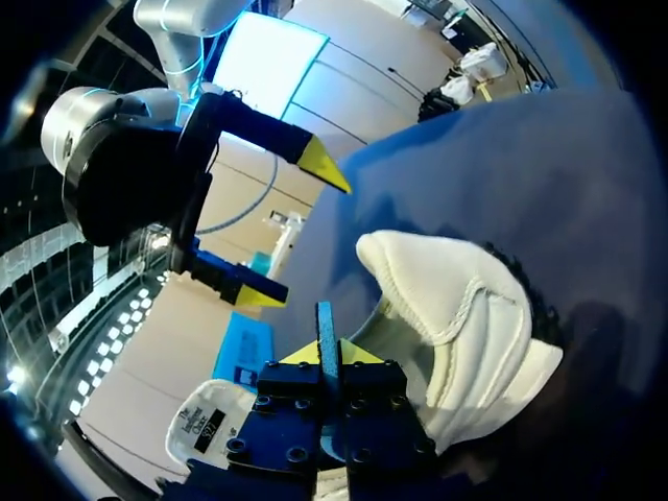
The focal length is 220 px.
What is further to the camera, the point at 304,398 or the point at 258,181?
the point at 258,181

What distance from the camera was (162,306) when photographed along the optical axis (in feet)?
6.58

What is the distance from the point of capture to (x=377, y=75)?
1.62 meters

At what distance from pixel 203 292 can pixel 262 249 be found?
3.581 feet

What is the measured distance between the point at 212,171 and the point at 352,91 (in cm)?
156.7

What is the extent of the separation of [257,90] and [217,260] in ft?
5.32

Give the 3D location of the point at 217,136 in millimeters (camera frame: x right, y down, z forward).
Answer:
(-72, -75, 110)

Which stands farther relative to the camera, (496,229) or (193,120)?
(496,229)

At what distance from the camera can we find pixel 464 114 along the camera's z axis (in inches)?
8.99

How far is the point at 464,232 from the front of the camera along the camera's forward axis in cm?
17.9

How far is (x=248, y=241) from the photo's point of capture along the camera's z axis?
91.65 inches

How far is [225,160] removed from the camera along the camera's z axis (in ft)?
5.98

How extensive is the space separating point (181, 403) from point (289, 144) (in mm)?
2266

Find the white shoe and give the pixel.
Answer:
(459,302)

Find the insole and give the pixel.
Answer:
(325, 326)

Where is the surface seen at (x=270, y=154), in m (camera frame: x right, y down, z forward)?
(-0.577, -0.941, 1.860)

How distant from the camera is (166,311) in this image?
1992 millimetres

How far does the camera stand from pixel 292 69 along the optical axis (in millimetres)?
1074

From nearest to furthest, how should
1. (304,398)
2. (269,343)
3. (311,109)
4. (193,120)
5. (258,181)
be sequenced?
(304,398) < (193,120) < (269,343) < (311,109) < (258,181)
